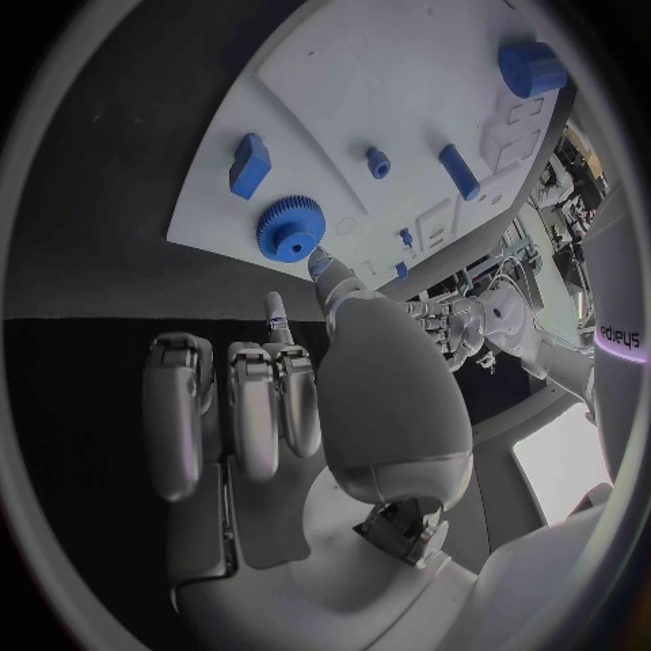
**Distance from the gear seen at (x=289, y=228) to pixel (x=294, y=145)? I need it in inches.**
Around 2.0 inches.

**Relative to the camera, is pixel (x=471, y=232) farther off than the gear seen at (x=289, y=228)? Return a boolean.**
True

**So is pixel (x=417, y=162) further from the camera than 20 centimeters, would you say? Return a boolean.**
False

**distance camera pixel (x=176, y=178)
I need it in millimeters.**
Somewhere near 78 millimeters.

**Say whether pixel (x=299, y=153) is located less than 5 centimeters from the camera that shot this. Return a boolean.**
False

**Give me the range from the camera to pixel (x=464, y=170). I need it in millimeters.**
90 millimeters, roughly.

